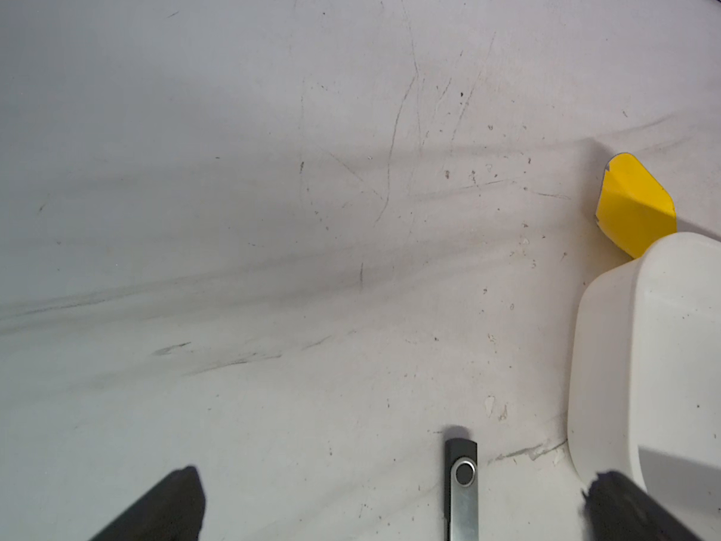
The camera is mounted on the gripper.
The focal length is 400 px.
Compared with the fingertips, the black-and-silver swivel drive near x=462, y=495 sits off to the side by 0.033 m right.
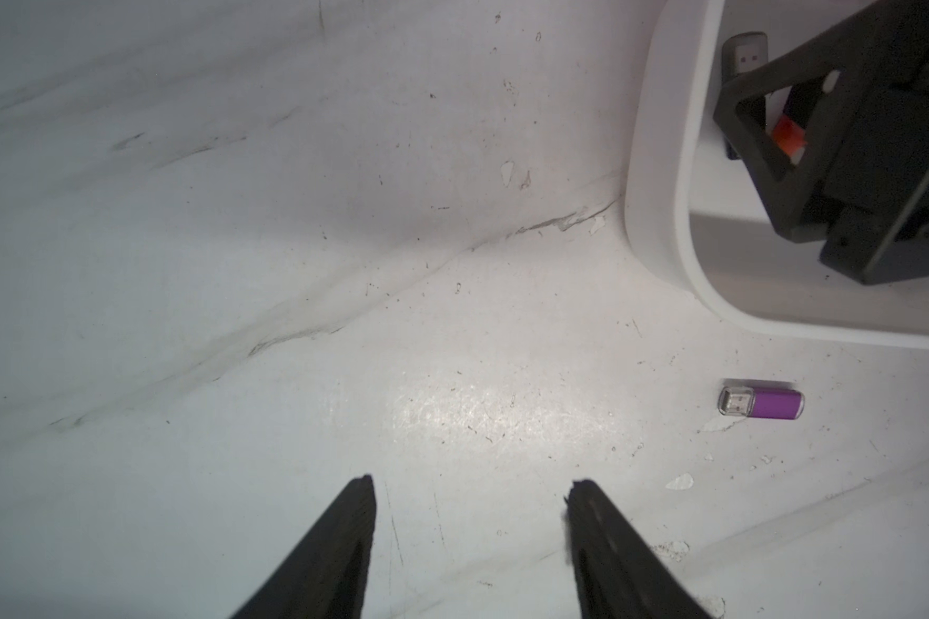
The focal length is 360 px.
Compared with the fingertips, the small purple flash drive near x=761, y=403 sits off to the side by 0.170 m right.
